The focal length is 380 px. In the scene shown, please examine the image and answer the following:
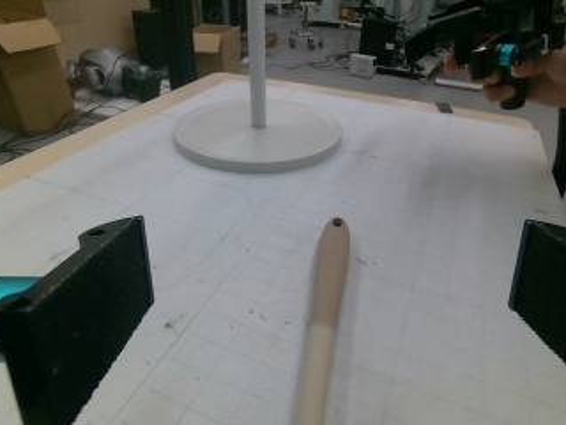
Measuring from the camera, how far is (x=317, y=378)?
20.8 cm

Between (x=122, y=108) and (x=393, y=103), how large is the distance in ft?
6.42

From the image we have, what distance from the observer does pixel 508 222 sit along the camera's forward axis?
34.3 centimetres

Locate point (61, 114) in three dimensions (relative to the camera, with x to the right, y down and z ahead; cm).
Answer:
(-118.8, -52.6, 206.0)

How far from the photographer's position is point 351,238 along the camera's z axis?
0.32 metres

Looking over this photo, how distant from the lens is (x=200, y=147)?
42.9 centimetres

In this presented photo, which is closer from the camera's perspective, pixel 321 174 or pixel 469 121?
pixel 321 174

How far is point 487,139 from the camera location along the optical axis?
0.51 metres

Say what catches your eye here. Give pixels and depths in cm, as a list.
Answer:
- handle (324,310): 23.5 cm

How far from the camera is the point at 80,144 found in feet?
1.51

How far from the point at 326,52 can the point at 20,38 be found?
2.72 metres

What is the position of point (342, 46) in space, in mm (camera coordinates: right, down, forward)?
(608, -1691, 3891)

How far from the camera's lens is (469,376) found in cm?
21.3

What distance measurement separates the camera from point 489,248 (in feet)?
1.02

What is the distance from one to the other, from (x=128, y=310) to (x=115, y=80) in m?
2.56

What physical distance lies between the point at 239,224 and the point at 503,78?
303mm

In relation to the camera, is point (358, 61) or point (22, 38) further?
point (358, 61)

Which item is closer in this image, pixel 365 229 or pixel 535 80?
pixel 365 229
